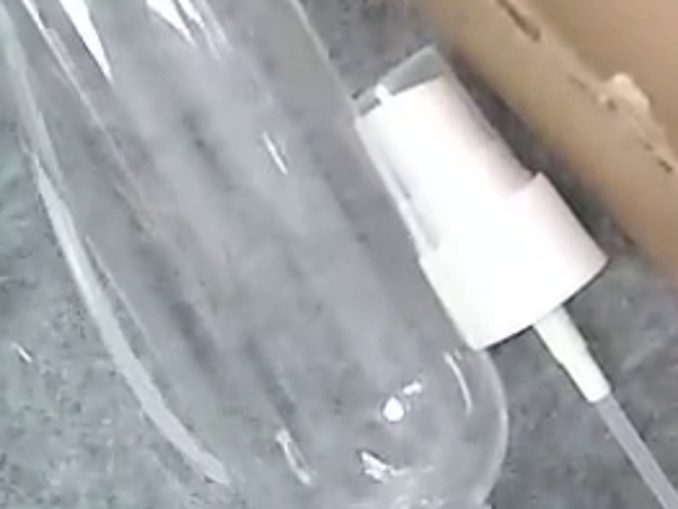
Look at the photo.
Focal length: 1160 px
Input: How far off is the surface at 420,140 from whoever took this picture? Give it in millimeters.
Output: 186 millimeters
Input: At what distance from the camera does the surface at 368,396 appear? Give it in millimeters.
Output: 194 millimeters
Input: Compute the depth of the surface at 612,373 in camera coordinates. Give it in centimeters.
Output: 19.8 centimeters
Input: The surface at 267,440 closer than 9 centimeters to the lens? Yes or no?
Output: no
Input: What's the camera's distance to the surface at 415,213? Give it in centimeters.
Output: 18.8 centimeters
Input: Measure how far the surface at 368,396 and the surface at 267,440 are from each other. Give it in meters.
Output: 0.018 meters
